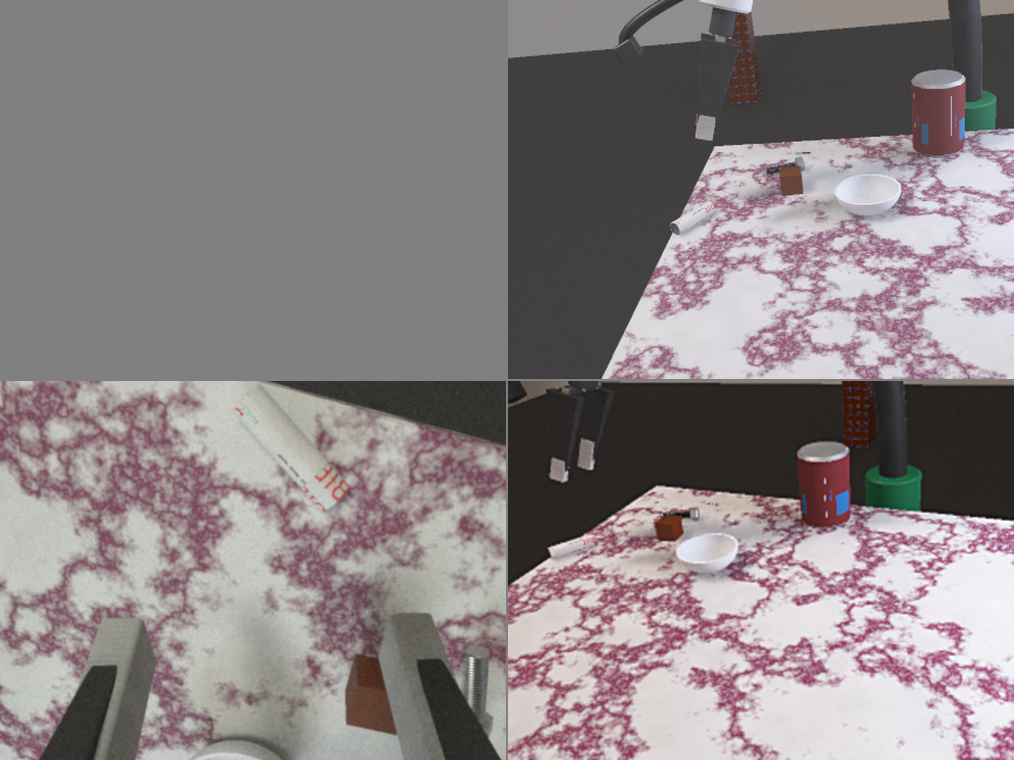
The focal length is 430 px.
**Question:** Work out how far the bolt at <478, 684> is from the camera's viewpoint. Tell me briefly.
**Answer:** Looks like 23.5 cm.

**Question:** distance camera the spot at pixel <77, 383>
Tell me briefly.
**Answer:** Depth: 21.9 cm.

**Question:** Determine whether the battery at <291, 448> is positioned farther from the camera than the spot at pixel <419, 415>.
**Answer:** No.

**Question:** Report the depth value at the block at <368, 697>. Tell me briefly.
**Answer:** Somewhere near 23.4 cm.

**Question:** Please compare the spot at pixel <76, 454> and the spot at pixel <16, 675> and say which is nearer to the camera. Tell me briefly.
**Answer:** The spot at pixel <76, 454> is nearer.

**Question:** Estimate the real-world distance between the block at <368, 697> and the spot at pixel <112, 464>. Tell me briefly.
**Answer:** Somewhere around 18.8 cm.

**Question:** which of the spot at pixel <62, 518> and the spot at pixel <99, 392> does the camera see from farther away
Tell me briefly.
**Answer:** The spot at pixel <62, 518> is further.

